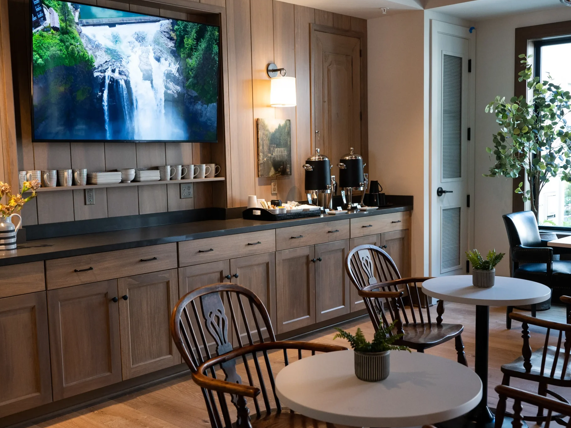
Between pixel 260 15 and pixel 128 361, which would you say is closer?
pixel 128 361

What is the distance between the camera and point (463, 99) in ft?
20.2

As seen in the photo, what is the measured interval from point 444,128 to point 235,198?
226 centimetres

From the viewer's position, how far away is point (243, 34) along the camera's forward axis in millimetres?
4844

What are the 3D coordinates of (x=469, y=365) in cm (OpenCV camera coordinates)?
(118, 97, 403)

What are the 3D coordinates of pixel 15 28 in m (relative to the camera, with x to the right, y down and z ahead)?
(-1.54, -1.06, 3.61)

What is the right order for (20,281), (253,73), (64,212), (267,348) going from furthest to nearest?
(253,73) → (64,212) → (20,281) → (267,348)

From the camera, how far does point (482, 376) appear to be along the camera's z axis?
3151 mm

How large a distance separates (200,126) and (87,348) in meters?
1.81

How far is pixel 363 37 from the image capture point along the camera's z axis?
19.5 feet

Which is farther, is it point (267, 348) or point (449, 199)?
point (449, 199)

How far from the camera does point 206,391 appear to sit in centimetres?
204

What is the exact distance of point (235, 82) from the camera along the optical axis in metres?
4.80

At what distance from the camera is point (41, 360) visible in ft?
10.8

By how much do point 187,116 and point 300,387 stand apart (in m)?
2.95

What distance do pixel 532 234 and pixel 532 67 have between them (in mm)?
1734

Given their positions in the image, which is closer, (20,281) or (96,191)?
(20,281)

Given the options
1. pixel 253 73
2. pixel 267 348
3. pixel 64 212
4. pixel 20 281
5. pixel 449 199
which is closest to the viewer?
pixel 267 348

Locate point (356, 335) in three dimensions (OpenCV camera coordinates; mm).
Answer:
(213, 366, 1898)

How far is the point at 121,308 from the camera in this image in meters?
3.62

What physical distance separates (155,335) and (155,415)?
54cm

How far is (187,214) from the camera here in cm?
464

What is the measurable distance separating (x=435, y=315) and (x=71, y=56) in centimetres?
344
